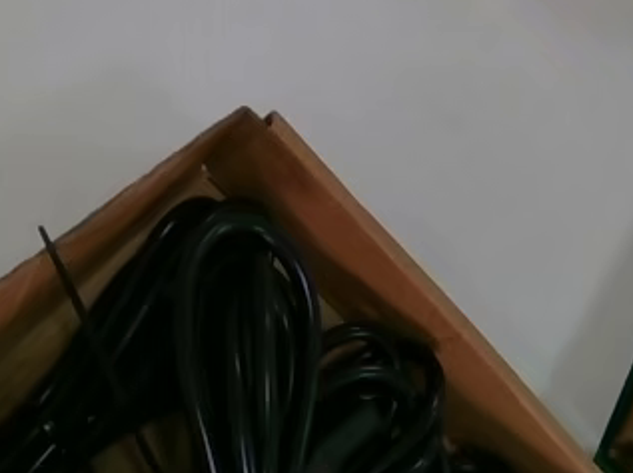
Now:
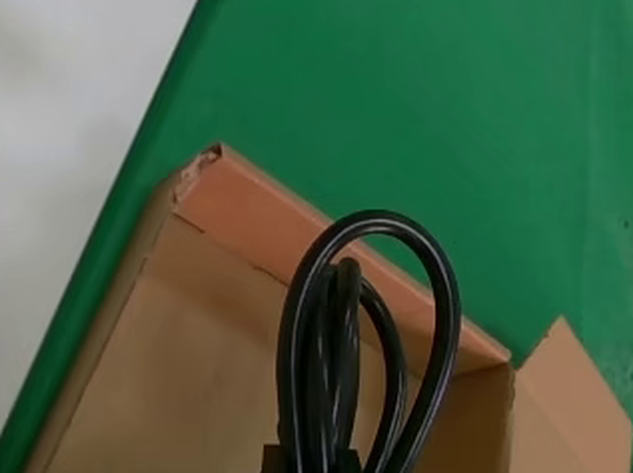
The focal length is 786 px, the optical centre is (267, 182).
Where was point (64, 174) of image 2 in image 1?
out of view
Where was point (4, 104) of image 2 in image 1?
out of view
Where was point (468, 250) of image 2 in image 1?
out of view
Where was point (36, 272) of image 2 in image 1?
out of view
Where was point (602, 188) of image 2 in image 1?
out of view
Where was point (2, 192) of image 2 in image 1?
out of view
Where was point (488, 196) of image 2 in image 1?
out of view
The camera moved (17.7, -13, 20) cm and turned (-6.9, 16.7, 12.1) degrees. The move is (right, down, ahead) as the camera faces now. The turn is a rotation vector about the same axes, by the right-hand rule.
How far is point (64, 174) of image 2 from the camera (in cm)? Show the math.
In image 1: out of view, so can't triangulate
Depth: about 30.9 cm
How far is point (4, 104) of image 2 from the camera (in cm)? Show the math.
In image 1: out of view, so can't triangulate
Depth: about 30.2 cm
